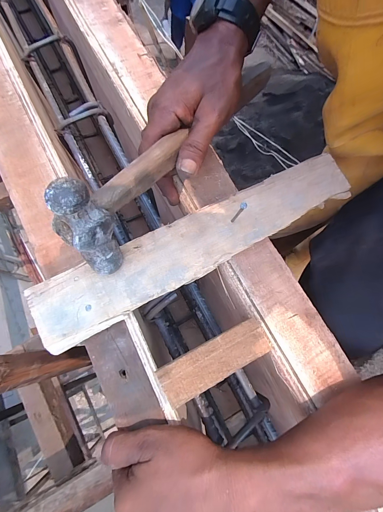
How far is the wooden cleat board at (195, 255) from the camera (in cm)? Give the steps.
Edges: (36, 325), (344, 178)
Actual size: about 35.6 cm
Size in the image = sqrt((344 - 36)^2 + (325 - 178)^2) = 341 px
Focal length: about 250 px
Distance = focal length * actual size / size in the image = 250 * 35.6 / 341 = 26.1 cm
